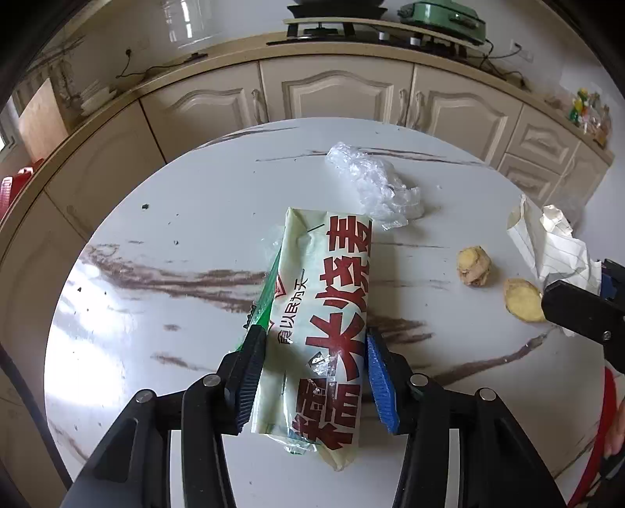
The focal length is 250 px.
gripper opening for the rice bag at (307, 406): 5 cm.
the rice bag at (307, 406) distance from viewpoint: 10 cm.
